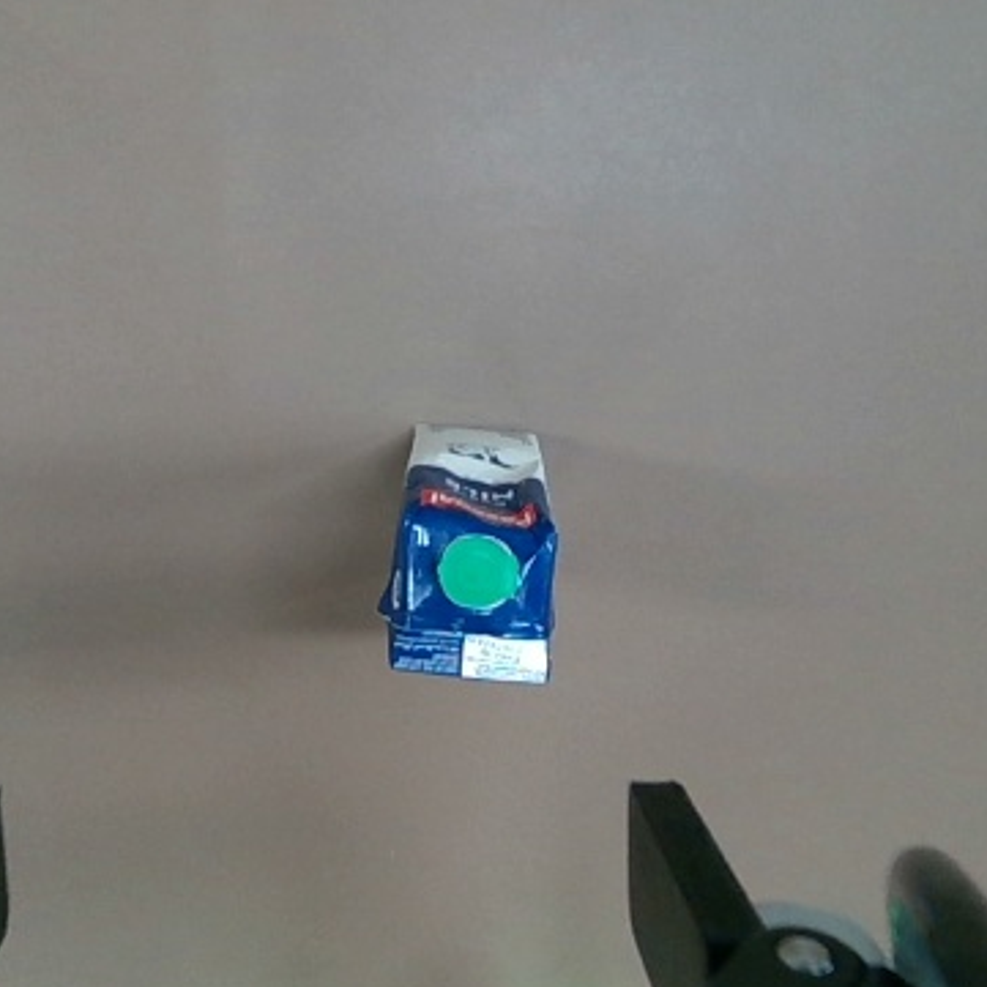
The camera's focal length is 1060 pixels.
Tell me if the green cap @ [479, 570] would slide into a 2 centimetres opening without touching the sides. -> no
